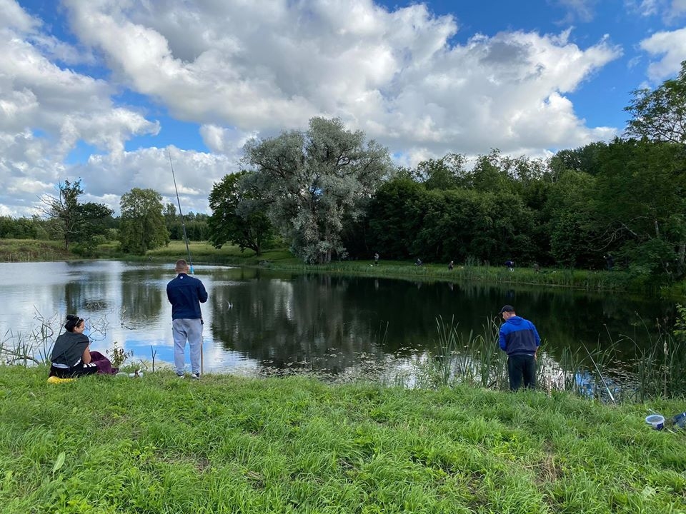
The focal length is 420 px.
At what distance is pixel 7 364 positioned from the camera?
892 cm

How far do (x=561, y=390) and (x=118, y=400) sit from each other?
7.44m

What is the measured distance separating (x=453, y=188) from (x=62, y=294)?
44720 millimetres

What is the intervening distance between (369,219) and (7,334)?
41829 millimetres

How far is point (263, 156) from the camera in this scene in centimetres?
4184

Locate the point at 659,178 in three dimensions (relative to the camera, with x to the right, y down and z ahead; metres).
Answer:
(16.88, -4.18, 22.28)

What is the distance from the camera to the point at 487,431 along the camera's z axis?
14.5 feet

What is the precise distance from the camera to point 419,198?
48.4 meters

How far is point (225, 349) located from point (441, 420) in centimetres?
866

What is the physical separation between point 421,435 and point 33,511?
127 inches

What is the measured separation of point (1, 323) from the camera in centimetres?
1428

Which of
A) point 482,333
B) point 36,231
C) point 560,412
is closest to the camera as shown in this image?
point 560,412

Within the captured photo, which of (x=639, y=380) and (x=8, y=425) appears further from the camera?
(x=639, y=380)

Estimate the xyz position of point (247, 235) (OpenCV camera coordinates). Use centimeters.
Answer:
(-1345, -307, 5884)

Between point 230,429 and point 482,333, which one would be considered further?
point 482,333

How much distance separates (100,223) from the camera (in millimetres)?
70188

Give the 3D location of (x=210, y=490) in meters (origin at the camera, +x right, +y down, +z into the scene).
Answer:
(-1.00, 1.76, 3.14)

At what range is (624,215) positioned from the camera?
82.9 ft

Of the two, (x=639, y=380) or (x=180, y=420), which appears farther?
(x=639, y=380)

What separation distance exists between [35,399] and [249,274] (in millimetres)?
34224

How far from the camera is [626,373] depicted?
388 inches

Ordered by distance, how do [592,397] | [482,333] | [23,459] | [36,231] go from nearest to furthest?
[23,459] < [592,397] < [482,333] < [36,231]

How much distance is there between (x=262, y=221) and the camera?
58438 millimetres
